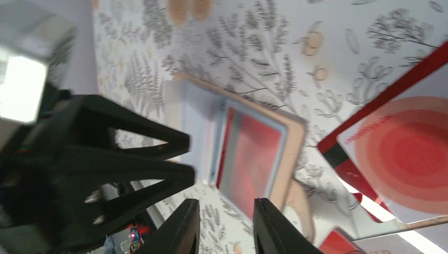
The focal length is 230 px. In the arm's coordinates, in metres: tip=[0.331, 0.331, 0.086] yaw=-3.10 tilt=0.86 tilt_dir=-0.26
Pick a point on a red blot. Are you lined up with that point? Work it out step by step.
Red blot: at (407, 153)
Spot straight below the gripper: (321, 163)
Error right in the picture ~ 0.042 m
Error up in the picture ~ 0.017 m
Picture right, in the arm's axes = (cos(yaw), sin(yaw)) = (cos(-3.10), sin(-3.10)) = (-0.999, -0.042)
Picture up, in the arm's axes = (-sin(yaw), cos(yaw)) = (0.042, -0.999)
Move = error right * picture right + error up * picture up = 0.042 * (-0.999, -0.042) + 0.017 * (0.042, -0.999) = (-0.041, -0.019) m
New position = tip + move = (0.331, 0.331) + (-0.041, -0.019) = (0.290, 0.312) m
Length of the move = sqrt((-0.041)**2 + (-0.019)**2) = 0.045 m
Lined up (within 0.02 m)? 0.045 >= 0.02, so no
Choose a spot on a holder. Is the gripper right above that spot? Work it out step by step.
Holder: at (288, 153)
Spot straight below the gripper: (321, 163)
Error right in the picture ~ -0.025 m
Error up in the picture ~ 0.002 m
Picture right, in the arm's axes = (cos(yaw), sin(yaw)) = (cos(-3.10), sin(-3.10)) = (-0.999, -0.042)
Picture up, in the arm's axes = (-sin(yaw), cos(yaw)) = (0.042, -0.999)
Move = error right * picture right + error up * picture up = -0.025 * (-0.999, -0.042) + 0.002 * (0.042, -0.999) = (0.025, -0.001) m
New position = tip + move = (0.331, 0.331) + (0.025, -0.001) = (0.356, 0.330) m
Length of the move = sqrt(0.025**2 + (-0.001)**2) = 0.025 m
Lined up (within 0.02 m)? 0.025 >= 0.02, so no
